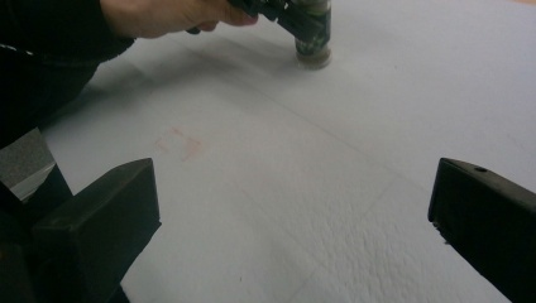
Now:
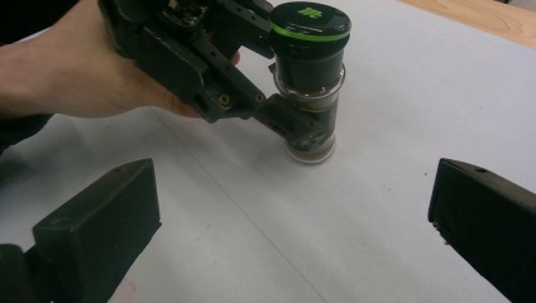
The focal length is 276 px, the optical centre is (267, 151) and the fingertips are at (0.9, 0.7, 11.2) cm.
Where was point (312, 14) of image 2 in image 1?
out of view
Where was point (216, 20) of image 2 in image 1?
out of view
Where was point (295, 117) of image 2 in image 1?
[304, 16]
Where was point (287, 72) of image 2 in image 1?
out of view
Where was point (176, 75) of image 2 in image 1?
out of view
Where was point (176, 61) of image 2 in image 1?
out of view
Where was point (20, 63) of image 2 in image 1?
out of view
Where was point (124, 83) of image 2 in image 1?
[195, 1]
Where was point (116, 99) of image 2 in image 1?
[189, 12]
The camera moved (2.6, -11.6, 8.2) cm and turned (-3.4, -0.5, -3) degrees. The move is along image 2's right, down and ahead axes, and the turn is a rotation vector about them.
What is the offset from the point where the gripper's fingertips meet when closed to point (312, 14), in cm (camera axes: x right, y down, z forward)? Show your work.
Match in image 1: out of view, so can't triangulate
Estimated depth: about 13.0 cm
Right of the camera = (x - centre x) * depth / focal length = (312 - 267) * 13.0 / 276 = 2.1 cm
Down from the camera = (y - centre y) * depth / focal length = (14 - 151) * 13.0 / 276 = -6.5 cm
From the fingertips = (right, down, depth) - fingertips = (2.1, -6.5, 13.0) - (0.9, 0.7, 11.2) = (1.2, -7.2, 1.8) cm
Would closing now pinch that exact spot? no
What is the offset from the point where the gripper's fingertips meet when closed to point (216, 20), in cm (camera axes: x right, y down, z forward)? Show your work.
Match in image 1: out of view, so can't triangulate
Estimated depth: about 16.9 cm
Right of the camera = (x - centre x) * depth / focal length = (216 - 267) * 16.9 / 276 = -3.1 cm
Down from the camera = (y - centre y) * depth / focal length = (20 - 151) * 16.9 / 276 = -8.0 cm
From the fingertips = (right, down, depth) - fingertips = (-3.1, -8.0, 16.9) - (0.9, 0.7, 11.2) = (-4.0, -8.7, 5.7) cm
Would closing now pinch that exact spot? no
